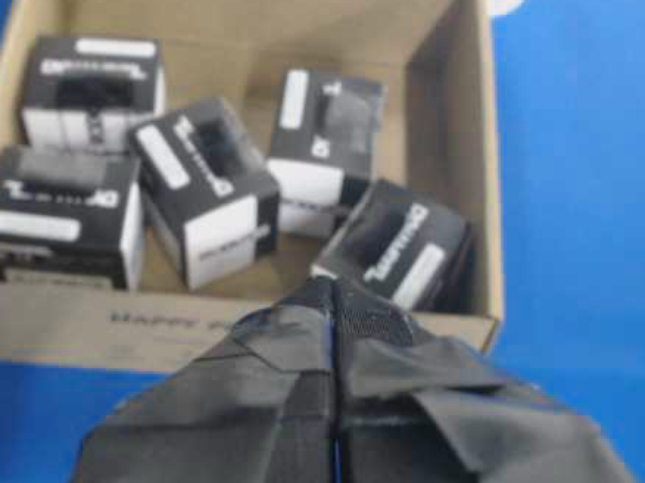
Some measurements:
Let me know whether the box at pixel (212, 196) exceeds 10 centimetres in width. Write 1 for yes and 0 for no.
0

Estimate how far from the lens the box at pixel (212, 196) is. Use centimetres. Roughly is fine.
40 centimetres

